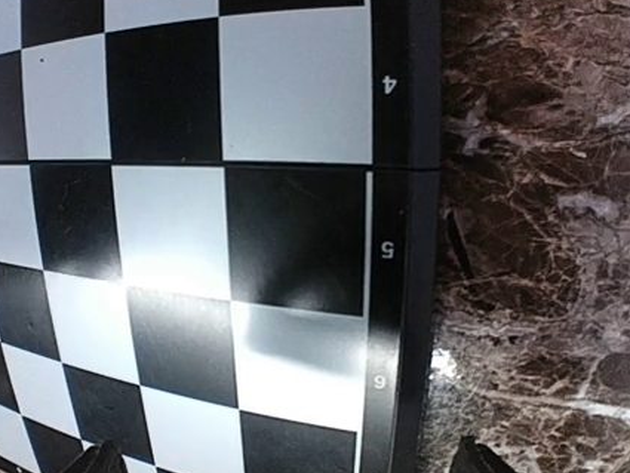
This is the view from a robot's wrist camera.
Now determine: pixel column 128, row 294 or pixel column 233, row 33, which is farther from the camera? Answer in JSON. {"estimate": "pixel column 128, row 294"}
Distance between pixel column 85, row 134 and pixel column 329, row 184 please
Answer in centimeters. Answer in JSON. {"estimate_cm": 6.5}
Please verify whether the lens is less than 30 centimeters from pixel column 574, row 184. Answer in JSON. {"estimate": true}
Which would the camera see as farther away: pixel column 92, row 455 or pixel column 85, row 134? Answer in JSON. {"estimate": "pixel column 85, row 134"}
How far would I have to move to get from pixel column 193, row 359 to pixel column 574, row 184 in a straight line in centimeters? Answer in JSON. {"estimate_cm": 10.2}
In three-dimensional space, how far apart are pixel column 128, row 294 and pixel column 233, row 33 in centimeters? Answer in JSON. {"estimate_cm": 7.2}
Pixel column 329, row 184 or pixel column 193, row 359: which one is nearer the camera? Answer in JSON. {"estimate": "pixel column 329, row 184"}
